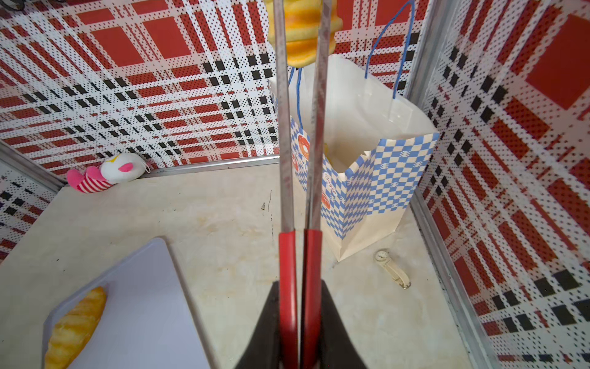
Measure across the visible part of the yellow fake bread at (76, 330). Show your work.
Actual size ≈ 6.5 cm
Edge pixels: (60, 319), (89, 339)
Apparent size = √((89 - 60)² + (339 - 319)²) = 35 px
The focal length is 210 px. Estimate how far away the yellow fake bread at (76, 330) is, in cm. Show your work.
Distance from the camera = focal length · actual size / apparent size = 210 · 6.5 / 35 = 39.0 cm
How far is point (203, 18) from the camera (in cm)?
42.0
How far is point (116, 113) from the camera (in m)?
0.578
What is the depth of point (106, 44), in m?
0.449
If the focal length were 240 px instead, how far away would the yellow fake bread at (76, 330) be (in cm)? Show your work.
Distance from the camera = focal length · actual size / apparent size = 240 · 6.5 / 35 = 44.6 cm
